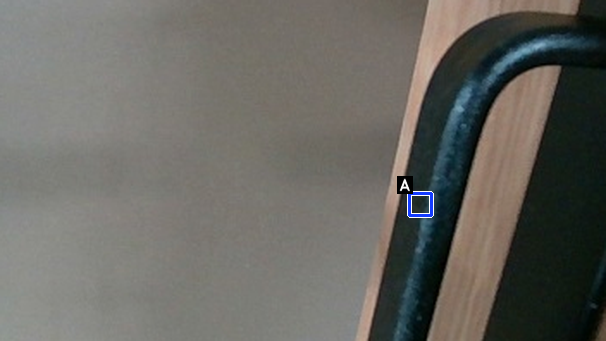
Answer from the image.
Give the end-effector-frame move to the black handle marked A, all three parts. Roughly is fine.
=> 42 mm to the right, 44 mm up, 41 mm back.
